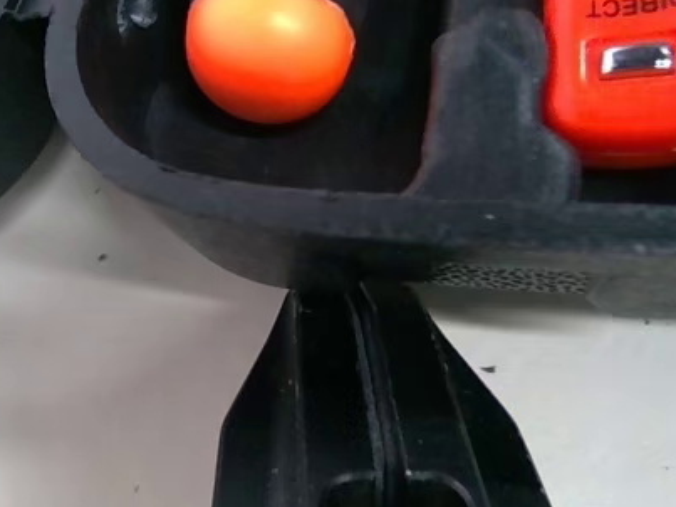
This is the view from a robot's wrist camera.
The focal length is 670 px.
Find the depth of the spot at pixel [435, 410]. 6.6 cm
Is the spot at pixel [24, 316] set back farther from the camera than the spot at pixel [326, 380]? Yes
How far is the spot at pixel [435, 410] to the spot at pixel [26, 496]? 7.2 cm
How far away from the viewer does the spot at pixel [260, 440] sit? 6.2 cm
